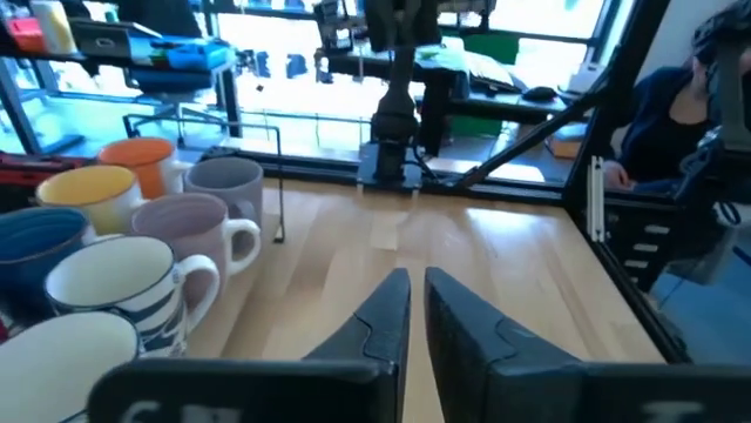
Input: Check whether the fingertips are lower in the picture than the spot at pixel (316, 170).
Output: Yes.
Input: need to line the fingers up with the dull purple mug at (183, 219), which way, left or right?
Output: Left.
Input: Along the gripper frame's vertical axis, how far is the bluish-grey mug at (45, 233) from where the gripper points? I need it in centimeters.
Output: Down: 8.3 centimeters.
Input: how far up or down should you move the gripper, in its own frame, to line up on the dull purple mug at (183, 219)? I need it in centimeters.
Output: Down: 8.6 centimeters.
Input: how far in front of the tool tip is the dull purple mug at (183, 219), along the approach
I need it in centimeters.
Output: About 27.9 centimeters.
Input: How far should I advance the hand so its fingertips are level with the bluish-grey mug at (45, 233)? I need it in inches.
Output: About 9.2 inches.
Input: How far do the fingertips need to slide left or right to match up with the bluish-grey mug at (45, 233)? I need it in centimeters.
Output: Left: 33.0 centimeters.
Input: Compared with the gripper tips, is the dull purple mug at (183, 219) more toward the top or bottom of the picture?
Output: Top.
